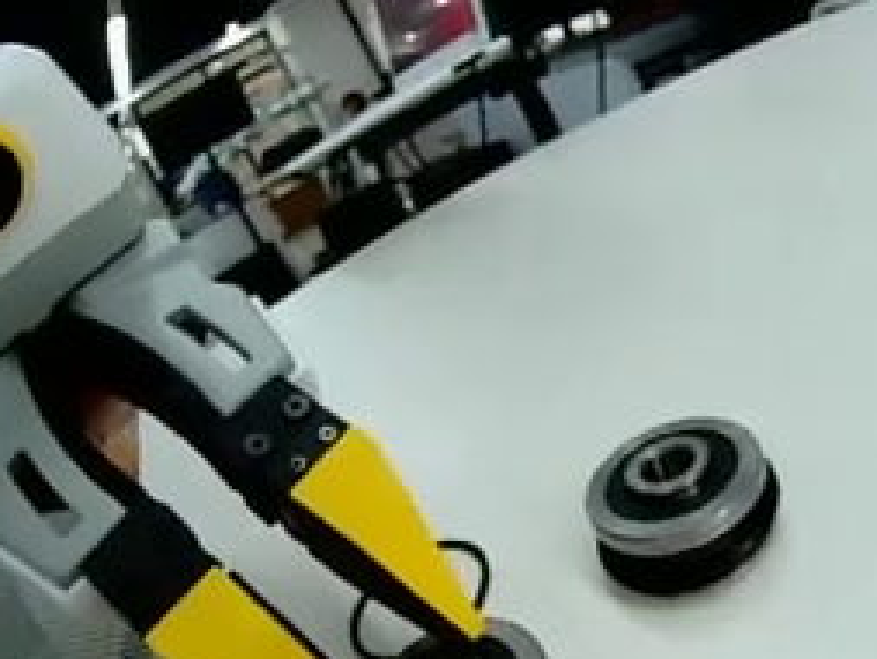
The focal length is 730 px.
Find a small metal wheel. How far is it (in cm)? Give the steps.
Location: (688, 497)
Edges: (596, 549), (766, 464)
Apparent span = sqrt((766 - 596)**2 + (549 - 464)**2) = 190 px
True span ~ 4.1 cm
Depth = focal length * true span / apparent span = 730 * 4.1 / 190 = 15.8 cm
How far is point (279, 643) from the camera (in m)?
0.129
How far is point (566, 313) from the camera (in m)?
0.313
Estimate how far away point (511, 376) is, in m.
0.282
